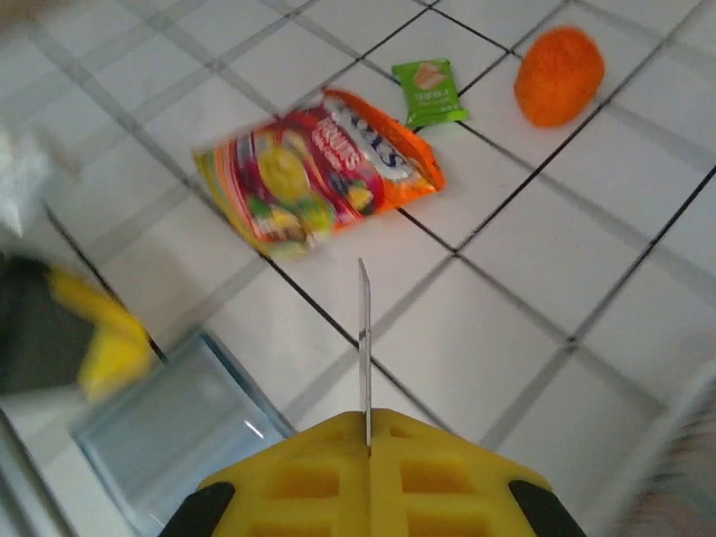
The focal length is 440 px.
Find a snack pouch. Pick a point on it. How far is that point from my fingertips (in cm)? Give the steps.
Where the fingertips would meet: pixel (367, 436), depth ≈ 9.3 cm
Snack pouch: pixel (307, 173), depth ≈ 31.1 cm
Ahead = object depth − fingertip depth = 31.1 − 9.3 = 21.8 cm
Right of the fingertips ≈ -3.8 cm
Down from the fingertips ≈ -10.4 cm
Total distance = √(ahead² + right² + down²) = √(21.8² + (-3.8)² + (-10.4)²) = 24.5 cm
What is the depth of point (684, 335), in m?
0.288
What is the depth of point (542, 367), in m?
0.285
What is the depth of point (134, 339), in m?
0.241
